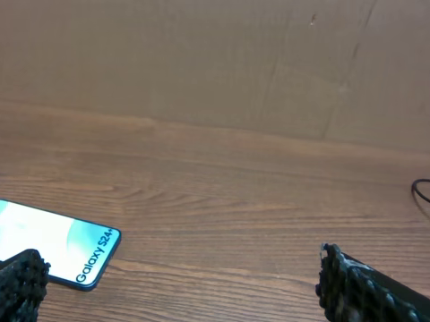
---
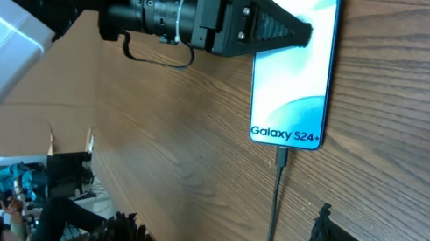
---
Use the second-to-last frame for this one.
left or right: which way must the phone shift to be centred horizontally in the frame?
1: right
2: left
1: right

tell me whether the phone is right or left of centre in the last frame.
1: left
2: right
2: right

